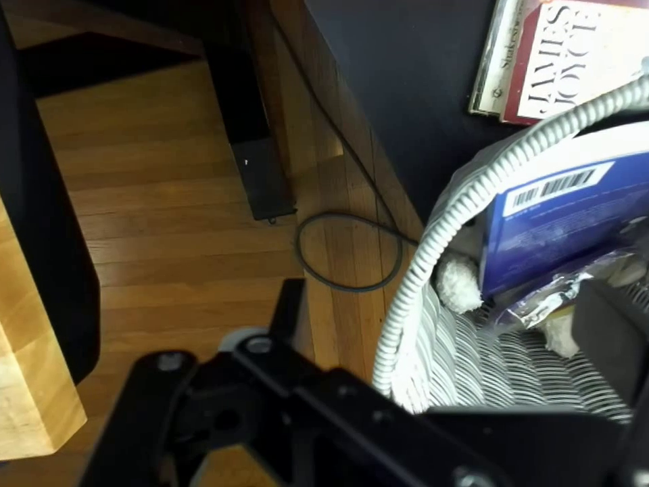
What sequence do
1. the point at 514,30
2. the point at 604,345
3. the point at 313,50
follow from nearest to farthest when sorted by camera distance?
the point at 604,345
the point at 514,30
the point at 313,50

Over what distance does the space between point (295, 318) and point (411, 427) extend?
0.180ft

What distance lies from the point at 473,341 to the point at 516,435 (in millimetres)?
370

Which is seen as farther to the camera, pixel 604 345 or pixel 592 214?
pixel 592 214

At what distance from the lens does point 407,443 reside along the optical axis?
0.252 ft

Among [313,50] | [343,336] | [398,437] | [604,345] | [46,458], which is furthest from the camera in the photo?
[46,458]

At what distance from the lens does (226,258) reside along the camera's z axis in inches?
41.04

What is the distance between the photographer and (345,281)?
101.9 centimetres

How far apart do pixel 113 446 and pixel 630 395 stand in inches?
4.85

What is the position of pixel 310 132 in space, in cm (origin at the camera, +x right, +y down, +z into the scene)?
(-2.6, -21.0, 93.8)

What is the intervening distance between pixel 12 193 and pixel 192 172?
0.733 m

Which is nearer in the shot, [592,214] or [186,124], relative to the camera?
[592,214]

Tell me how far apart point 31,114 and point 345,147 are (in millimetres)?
678

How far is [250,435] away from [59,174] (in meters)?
0.262

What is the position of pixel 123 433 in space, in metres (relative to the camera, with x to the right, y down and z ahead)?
(-0.035, 0.033, 0.089)

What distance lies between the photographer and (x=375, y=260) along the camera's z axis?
99.4cm

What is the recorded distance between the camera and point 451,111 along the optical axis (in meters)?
0.440

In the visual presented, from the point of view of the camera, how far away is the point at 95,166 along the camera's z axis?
102.2cm

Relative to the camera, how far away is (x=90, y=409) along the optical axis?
121.5 centimetres

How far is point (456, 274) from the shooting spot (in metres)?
0.397

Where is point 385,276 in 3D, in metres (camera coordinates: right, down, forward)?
(0.124, 0.066, 1.000)

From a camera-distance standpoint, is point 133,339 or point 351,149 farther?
point 133,339

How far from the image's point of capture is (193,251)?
3.439 ft
